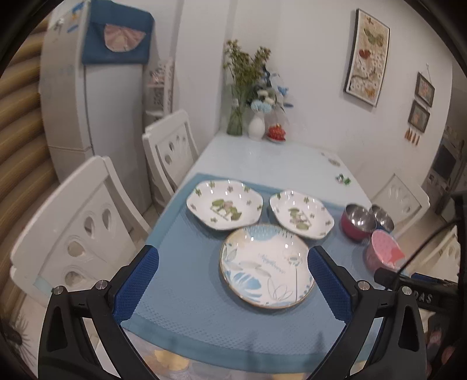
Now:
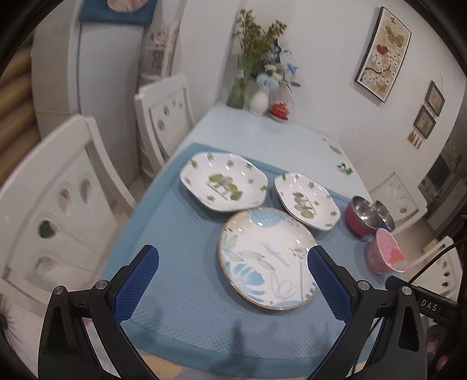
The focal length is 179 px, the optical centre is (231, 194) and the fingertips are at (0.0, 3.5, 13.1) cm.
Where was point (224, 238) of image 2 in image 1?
[225, 252]
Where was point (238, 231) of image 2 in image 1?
[237, 246]
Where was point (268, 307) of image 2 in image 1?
[264, 306]
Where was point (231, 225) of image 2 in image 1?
[231, 241]
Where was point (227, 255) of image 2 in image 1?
[227, 265]
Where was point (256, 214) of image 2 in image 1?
[253, 230]
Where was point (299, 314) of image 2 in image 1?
[295, 314]
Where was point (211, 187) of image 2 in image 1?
[214, 210]
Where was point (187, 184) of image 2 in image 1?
[192, 210]
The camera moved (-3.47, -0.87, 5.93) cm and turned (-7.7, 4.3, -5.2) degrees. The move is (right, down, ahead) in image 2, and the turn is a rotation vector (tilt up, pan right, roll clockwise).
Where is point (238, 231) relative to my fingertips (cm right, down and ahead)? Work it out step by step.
Match in image 1: (237, 246)
Lens distortion: small
Without the rotation = (237, 246) rotated by (7.7, -4.3, 5.2) degrees = (220, 221)
Parallax in x = 220 - 238 = -18 px
Pixels from centre = 220 - 231 = -11 px
Depth = (focal length * move right - pixels from centre * move ahead) / parallax = (179 * (-3.47) - (-11) * 5.93) / (-18) = (-621.13 - (-65.23)) / (-18) = -555.9 / (-18) = 30.9 cm
Right of the camera: about 1.1 cm
Down from the camera: about 6.5 cm
Offset = (right, down, depth) - fingertips = (1.1, 6.5, 30.9) - (0.0, 3.5, 13.1) = (1.1, 3.0, 17.8) cm
Between the fingers? no
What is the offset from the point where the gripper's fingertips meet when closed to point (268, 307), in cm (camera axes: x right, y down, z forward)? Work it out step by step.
Match in image 1: (264, 306)
Lens distortion: noticeable, but triangulation still works here
Without the rotation = (264, 306) rotated by (7.7, -4.3, 5.2) degrees = (240, 276)
Parallax in y = 276 - 307 = -31 px
Pixels from centre = 276 - 194 = 82 px
Depth = (focal length * move down - pixels from centre * move ahead) / parallax = (179 * (-0.87) - 82 * 5.93) / (-31) = (-155.73 - 486.26) / (-31) = -641.99 / (-31) = 20.7 cm
Right of the camera: about 5.1 cm
Down from the camera: about 15.5 cm
Offset = (right, down, depth) - fingertips = (5.1, 15.5, 20.7) - (0.0, 3.5, 13.1) = (5.1, 12.0, 7.6) cm
Between the fingers? no
